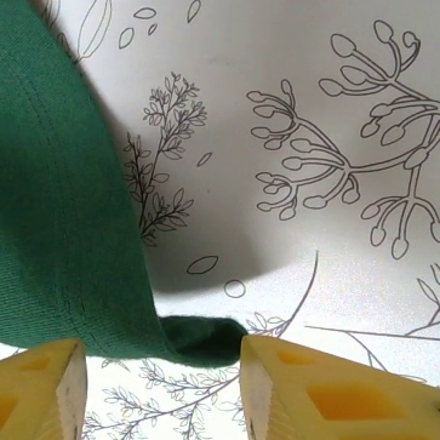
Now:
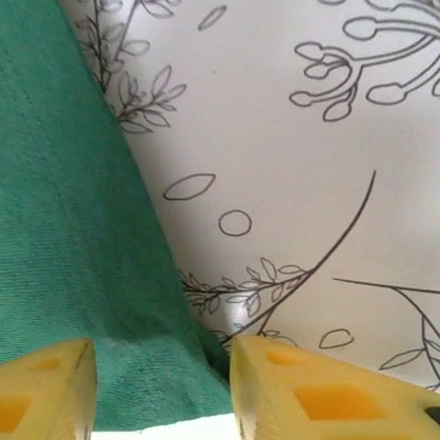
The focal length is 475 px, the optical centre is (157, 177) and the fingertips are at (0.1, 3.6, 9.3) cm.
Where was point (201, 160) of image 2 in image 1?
[208, 247]
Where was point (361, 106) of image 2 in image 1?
[301, 210]
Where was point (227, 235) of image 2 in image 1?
[231, 297]
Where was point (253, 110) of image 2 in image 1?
[236, 214]
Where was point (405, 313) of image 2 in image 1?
[356, 349]
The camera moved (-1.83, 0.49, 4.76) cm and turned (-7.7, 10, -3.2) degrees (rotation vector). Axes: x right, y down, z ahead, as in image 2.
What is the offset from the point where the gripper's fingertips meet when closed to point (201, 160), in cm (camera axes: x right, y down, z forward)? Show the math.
Match in image 1: (208, 247)
Lens distortion: small
Corrected for the turn = (208, 247) rotated by (7.7, -10, 3.2) degrees = (123, 183)
Disparity in x = 123 - 201 = -78 px
Pixels from centre = 123 - 157 = -34 px
Depth = (focal length * move right - pixels from centre * move ahead) / disparity = (475 * (-1.83) - (-34) * 4.76) / (-78) = (-869.25 - (-161.84)) / (-78) = -707.41 / (-78) = 9.1 cm
Right of the camera = (x - centre x) * depth / focal length = (201 - 157) * 9.1 / 475 = 0.8 cm
Down from the camera = (y - centre y) * depth / focal length = (160 - 177) * 9.1 / 475 = -0.3 cm
From the fingertips = (right, down, depth) - fingertips = (0.8, -0.3, 9.1) - (0.1, 3.6, 9.3) = (0.7, -3.9, -0.2) cm
Would closing now pinch that exact spot? no
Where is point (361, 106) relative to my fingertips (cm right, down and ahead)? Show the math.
Match in image 1: (301, 210)
Lens distortion: small
Corrected for the turn = (301, 210) rotated by (7.7, -10, 3.2) degrees = (214, 151)
Disparity in x = 214 - 361 = -147 px
Pixels from centre = 214 - 157 = 57 px
Depth = (focal length * move right - pixels from centre * move ahead) / disparity = (475 * (-1.83) - 57 * 4.76) / (-147) = (-869.25 - 271.32) / (-147) = -1140.57 / (-147) = 7.8 cm
Right of the camera = (x - centre x) * depth / focal length = (361 - 157) * 7.8 / 475 = 3.3 cm
Down from the camera = (y - centre y) * depth / focal length = (106 - 177) * 7.8 / 475 = -1.2 cm
From the fingertips = (right, down, depth) - fingertips = (3.3, -1.2, 7.8) - (0.1, 3.6, 9.3) = (3.2, -4.8, -1.5) cm
Would closing now pinch that exact spot? no
